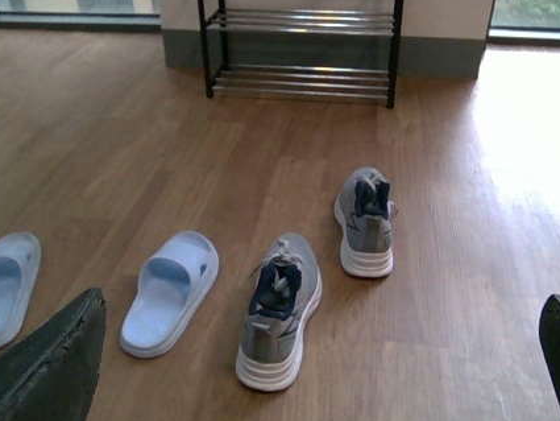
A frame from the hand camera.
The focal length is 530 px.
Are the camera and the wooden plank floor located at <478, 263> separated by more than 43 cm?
yes
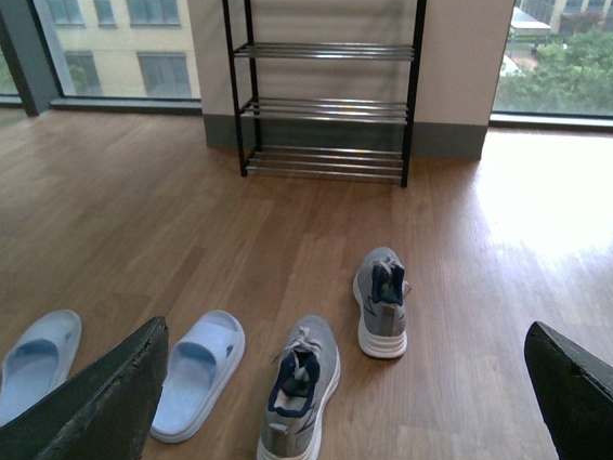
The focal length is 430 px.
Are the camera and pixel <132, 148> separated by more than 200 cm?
no
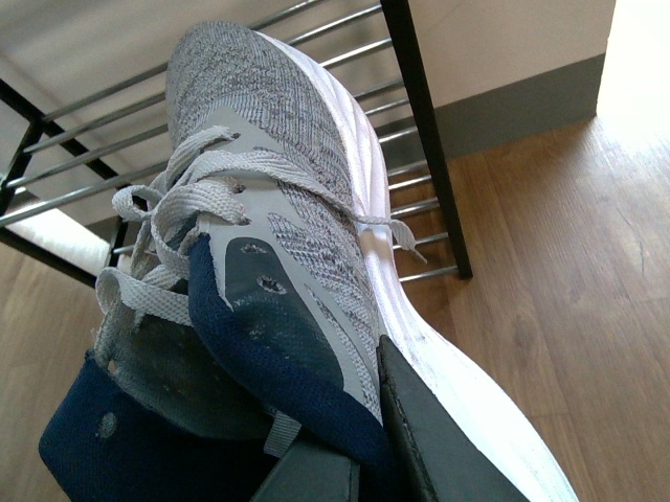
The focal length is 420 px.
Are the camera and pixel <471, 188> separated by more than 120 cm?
no
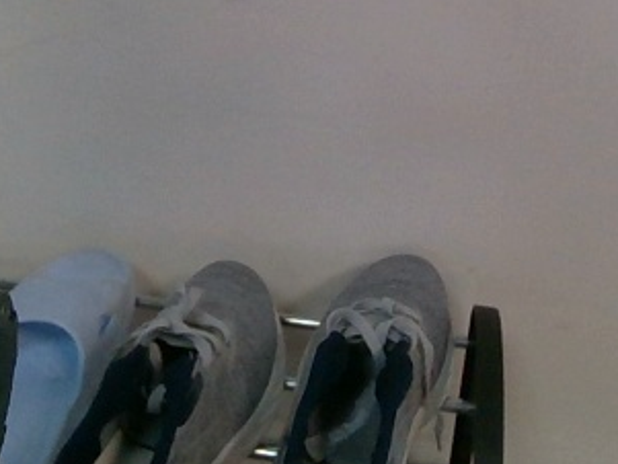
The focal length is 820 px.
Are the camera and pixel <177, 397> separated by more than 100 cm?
no
